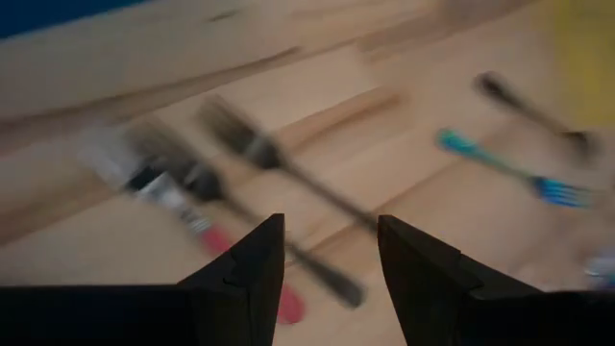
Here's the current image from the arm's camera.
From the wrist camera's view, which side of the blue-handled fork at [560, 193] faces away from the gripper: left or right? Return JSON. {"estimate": "right"}
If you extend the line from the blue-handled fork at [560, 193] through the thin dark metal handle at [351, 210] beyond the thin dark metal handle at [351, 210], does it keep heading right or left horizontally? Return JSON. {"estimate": "left"}
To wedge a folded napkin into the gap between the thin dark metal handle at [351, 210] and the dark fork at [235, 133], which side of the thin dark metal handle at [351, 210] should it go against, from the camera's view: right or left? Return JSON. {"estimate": "left"}
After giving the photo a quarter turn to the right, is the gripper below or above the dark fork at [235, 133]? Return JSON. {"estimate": "below"}
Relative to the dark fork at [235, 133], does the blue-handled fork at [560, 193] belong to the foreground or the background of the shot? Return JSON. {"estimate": "the background"}
